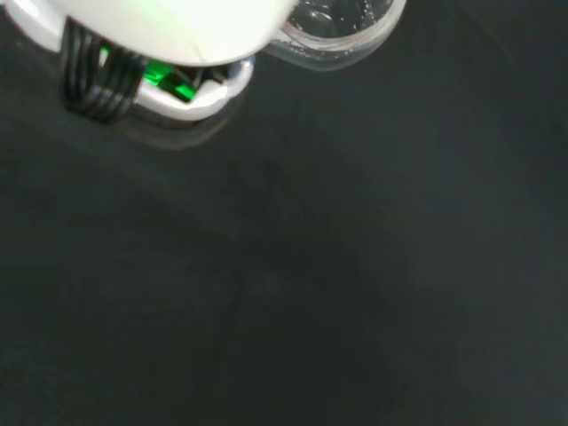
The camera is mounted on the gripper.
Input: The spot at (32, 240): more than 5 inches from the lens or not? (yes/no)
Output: Yes.
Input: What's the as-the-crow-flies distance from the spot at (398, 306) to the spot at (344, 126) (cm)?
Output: Best guess: 16 centimeters.
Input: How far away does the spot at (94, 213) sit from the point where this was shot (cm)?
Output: Somewhere near 30 centimeters.
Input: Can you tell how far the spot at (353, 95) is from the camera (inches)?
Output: Somewhere near 19 inches.
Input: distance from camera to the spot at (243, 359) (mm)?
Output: I'd say 341 millimeters.
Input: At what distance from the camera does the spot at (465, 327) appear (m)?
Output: Depth: 0.50 meters.
